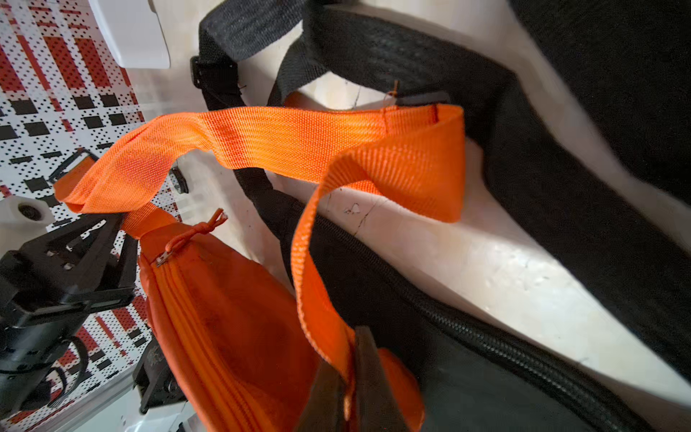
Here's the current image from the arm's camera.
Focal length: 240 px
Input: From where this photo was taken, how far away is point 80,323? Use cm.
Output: 25 cm
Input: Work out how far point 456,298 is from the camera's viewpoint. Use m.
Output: 0.12 m
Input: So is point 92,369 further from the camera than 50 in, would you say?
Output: no
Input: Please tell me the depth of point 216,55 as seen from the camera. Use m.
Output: 0.15 m
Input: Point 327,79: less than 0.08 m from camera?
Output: no
